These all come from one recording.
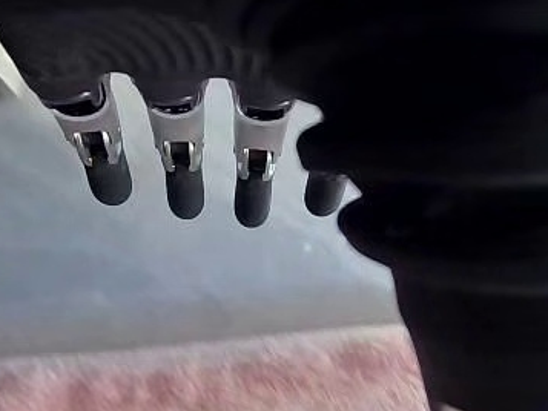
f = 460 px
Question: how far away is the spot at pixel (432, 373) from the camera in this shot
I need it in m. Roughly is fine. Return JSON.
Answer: {"value_m": 0.07}

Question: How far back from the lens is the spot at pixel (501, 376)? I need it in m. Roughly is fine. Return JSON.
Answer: {"value_m": 0.06}

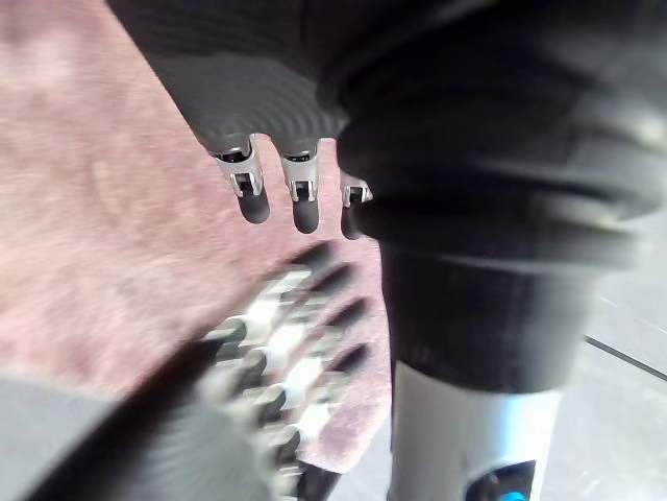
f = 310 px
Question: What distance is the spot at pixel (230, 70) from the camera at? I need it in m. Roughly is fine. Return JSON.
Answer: {"value_m": 0.07}

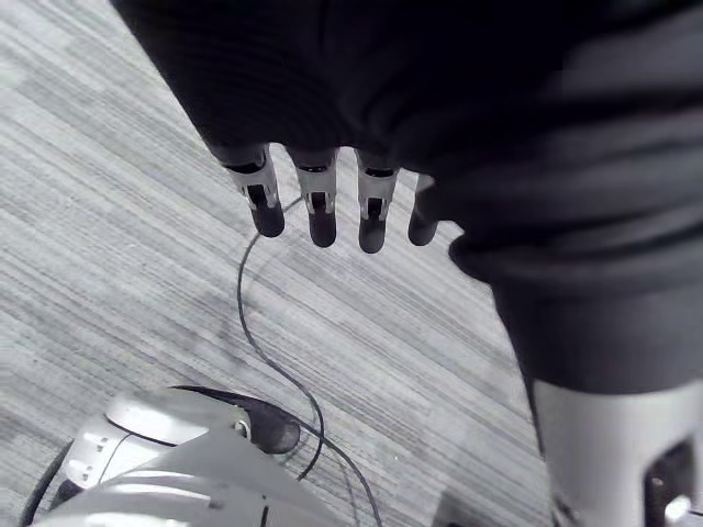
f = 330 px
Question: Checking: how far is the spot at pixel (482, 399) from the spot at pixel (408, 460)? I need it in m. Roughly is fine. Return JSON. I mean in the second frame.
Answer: {"value_m": 0.03}

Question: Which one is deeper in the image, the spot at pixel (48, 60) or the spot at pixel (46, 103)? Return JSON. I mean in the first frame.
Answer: {"value": "spot at pixel (46, 103)"}

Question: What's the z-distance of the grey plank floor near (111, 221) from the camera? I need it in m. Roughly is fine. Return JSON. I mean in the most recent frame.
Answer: {"value_m": 0.53}

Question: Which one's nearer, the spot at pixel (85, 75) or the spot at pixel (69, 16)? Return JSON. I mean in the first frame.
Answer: {"value": "spot at pixel (69, 16)"}

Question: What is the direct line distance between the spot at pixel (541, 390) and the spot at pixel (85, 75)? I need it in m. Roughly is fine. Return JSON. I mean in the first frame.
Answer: {"value_m": 0.10}

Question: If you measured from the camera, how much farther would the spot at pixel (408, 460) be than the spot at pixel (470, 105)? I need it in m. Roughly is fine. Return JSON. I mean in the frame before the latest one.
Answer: {"value_m": 0.03}

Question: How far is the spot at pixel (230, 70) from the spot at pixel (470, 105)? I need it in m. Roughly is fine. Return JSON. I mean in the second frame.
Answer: {"value_m": 0.05}

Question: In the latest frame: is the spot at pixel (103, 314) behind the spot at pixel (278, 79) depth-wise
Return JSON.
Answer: {"value": true}

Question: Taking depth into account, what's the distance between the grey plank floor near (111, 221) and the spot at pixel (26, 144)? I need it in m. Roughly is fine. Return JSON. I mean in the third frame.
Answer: {"value_m": 0.17}

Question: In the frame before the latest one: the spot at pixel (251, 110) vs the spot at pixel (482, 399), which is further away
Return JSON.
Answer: {"value": "spot at pixel (251, 110)"}

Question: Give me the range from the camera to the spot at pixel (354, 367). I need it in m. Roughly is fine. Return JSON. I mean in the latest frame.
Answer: {"value_m": 0.61}

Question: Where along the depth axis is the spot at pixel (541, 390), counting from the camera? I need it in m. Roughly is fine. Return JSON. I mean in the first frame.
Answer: {"value_m": 0.06}

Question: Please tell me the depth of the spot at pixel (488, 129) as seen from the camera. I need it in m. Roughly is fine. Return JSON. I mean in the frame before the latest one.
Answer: {"value_m": 0.05}

